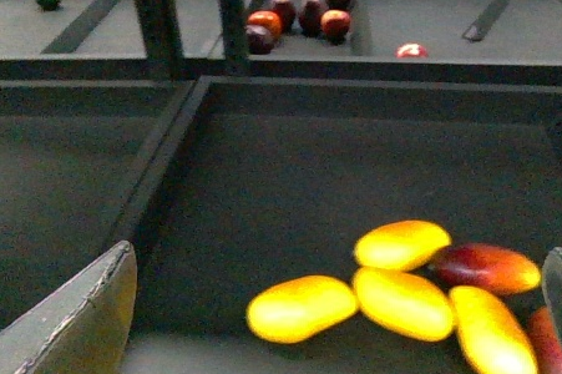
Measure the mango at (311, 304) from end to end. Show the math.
Physical size ≈ 12.1 cm
Edges: (248, 326), (351, 292)
Size in the image = √((351 - 248)² + (326 - 292)²) = 108 px
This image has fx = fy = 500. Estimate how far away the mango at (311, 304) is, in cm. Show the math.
Distance from the camera = focal length × physical size / size in the image = 500 × 12.1 / 108 = 56.0 cm
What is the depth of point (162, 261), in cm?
65.8
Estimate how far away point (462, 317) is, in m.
0.516
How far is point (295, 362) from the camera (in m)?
0.524
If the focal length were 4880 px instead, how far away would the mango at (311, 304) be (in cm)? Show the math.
Distance from the camera = focal length × physical size / size in the image = 4880 × 12.1 / 108 = 546.7 cm
